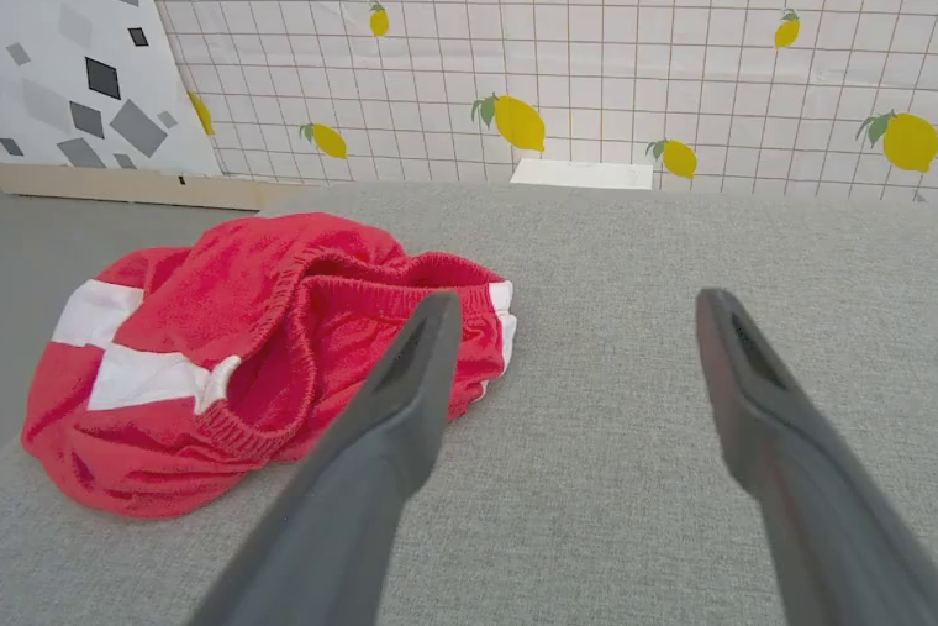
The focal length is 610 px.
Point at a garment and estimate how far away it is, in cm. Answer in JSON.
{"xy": [225, 336], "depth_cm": 28.0}
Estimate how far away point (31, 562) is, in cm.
24.2
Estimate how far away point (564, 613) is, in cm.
21.1
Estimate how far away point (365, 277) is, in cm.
30.1
